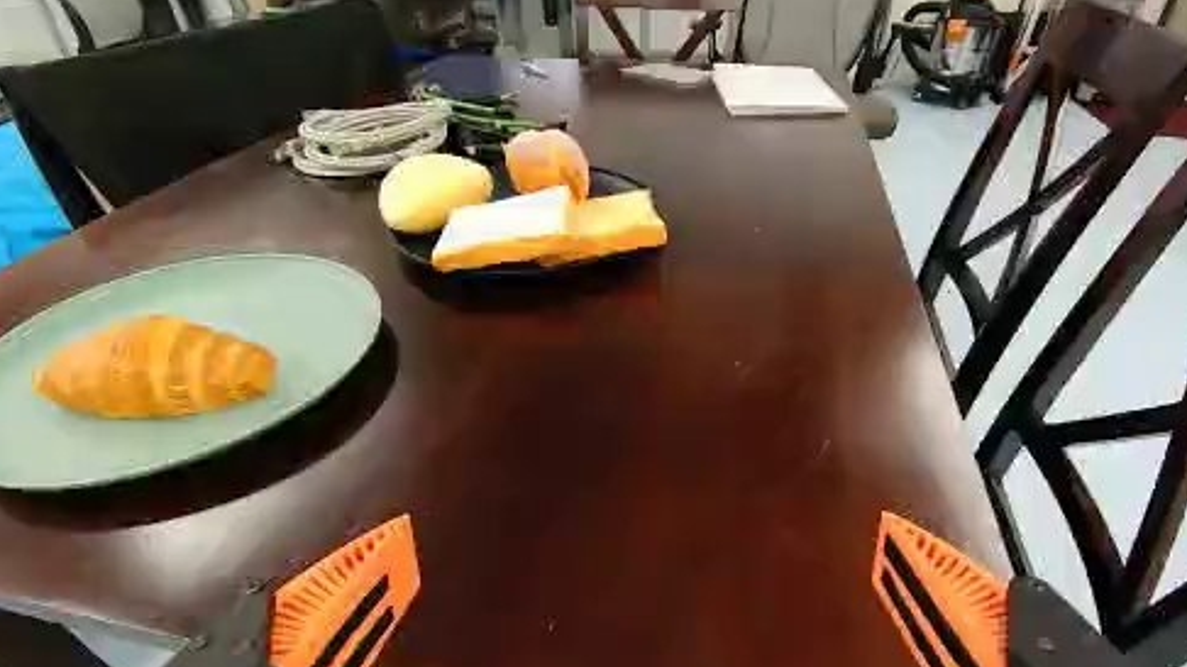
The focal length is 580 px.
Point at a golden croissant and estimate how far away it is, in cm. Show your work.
Position in the image: (159, 365)
Edges: (40, 366), (274, 366)
Size in pixels = 274 − 40 = 234 px
Actual size ≈ 13.6 cm
Depth = focal length × actual size ÷ size in pixels = 580 × 13.6 ÷ 234 = 33.7 cm
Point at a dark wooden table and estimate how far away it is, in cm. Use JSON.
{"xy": [597, 433], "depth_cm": 33.8}
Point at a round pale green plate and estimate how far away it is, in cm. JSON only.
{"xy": [333, 294], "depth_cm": 42.5}
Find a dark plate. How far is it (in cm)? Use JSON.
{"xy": [487, 279], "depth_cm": 47.0}
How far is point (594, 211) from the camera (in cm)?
50.6
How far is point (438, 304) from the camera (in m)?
0.45
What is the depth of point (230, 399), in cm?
34.0
